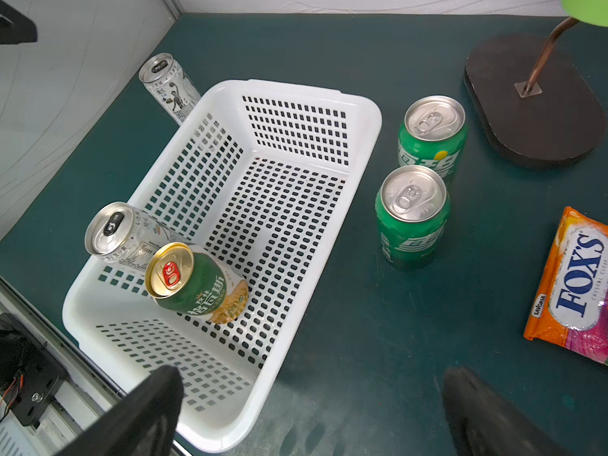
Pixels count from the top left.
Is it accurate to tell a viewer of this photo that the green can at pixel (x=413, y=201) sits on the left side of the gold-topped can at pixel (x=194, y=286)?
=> no
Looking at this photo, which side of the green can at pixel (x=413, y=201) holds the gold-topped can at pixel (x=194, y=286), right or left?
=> left
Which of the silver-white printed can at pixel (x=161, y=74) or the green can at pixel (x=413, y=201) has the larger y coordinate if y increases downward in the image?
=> the green can
